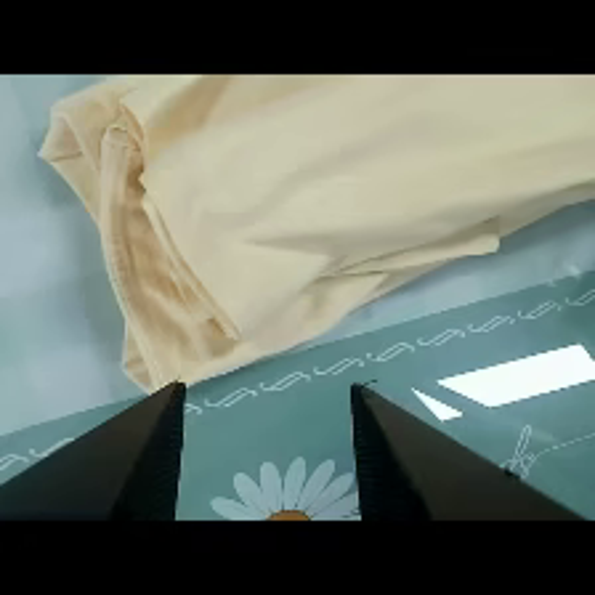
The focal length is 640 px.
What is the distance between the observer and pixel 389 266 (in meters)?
0.366

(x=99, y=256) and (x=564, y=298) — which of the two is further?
(x=564, y=298)

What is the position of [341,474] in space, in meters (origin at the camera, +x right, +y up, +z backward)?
(0.043, -0.111, -0.427)

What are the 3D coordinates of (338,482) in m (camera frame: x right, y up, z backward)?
(0.041, -0.117, -0.428)

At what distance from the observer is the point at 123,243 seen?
0.325 m

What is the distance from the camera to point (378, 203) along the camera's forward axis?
0.329 m

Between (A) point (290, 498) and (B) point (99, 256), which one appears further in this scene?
(A) point (290, 498)

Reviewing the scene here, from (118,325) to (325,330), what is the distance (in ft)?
0.395

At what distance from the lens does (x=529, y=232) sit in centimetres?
39.7

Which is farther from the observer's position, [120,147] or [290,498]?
[290,498]

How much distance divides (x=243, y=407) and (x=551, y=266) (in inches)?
8.52

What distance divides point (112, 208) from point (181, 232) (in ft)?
0.117

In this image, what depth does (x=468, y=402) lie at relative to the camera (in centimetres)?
43.2

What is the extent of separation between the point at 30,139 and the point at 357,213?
16.6 centimetres

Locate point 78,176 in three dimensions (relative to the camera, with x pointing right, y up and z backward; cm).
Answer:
(-9.8, 6.5, -31.6)

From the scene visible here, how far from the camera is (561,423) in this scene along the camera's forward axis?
45.9 centimetres

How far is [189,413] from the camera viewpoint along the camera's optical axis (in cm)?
38.4

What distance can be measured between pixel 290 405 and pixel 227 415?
0.040 meters

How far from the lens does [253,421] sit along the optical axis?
397 millimetres

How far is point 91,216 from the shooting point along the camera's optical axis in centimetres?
33.1

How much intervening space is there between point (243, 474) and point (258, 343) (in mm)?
94
